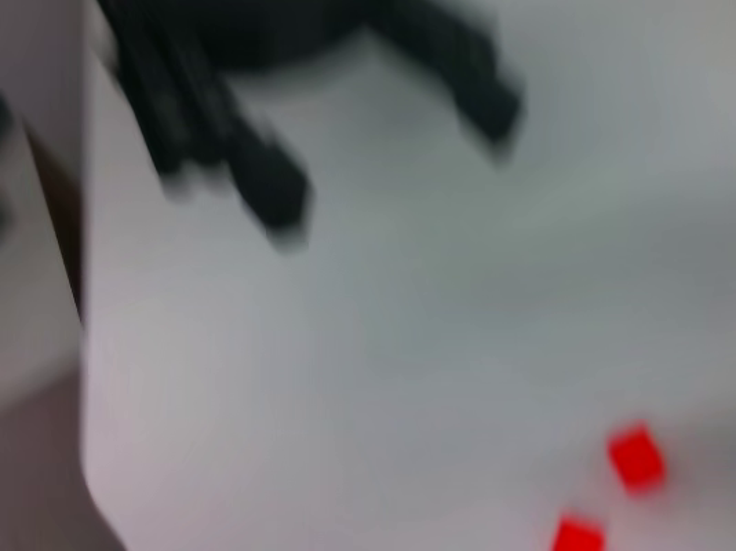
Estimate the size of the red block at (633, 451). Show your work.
Physical size: about 2.3 cm
Opposite edges: (623, 430), (652, 489)
Size in the image = sqrt((652 - 623)^2 + (489 - 430)^2) = 66 px
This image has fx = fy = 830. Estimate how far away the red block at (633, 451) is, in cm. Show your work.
Depth = focal length * physical size / size in the image = 830 * 2.3 / 66 = 28.9 cm
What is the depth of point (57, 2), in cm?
66.9
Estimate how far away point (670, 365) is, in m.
0.317
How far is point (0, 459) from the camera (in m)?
0.778
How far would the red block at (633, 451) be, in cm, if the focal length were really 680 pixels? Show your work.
Depth = focal length * physical size / size in the image = 680 * 2.3 / 66 = 23.7 cm
